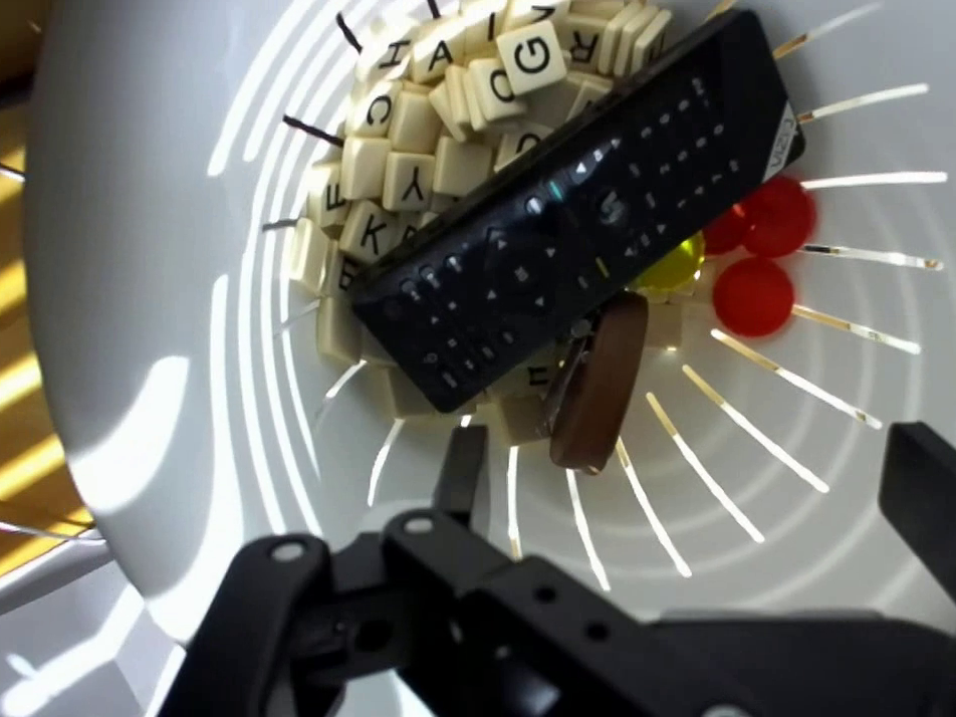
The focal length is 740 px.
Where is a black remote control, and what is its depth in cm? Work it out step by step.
Position in the image: (634, 176)
Edge pixels: (392, 355), (777, 70)
Size in pixels = sqrt((777 - 392)^2 + (355 - 70)^2) = 479 px
Actual size: about 15.7 cm
Distance from the camera = focal length * actual size / size in pixels = 740 * 15.7 / 479 = 24.3 cm
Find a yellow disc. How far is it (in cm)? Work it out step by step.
Position in the image: (674, 271)
Edge pixels: (651, 289), (704, 248)
Size in pixels = sqrt((704 - 651)^2 + (289 - 248)^2) = 67 px
Actual size: about 2.5 cm
Distance from the camera = focal length * actual size / size in pixels = 740 * 2.5 / 67 = 27.6 cm
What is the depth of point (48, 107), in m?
0.127
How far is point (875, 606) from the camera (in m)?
0.217
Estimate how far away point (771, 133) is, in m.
0.251
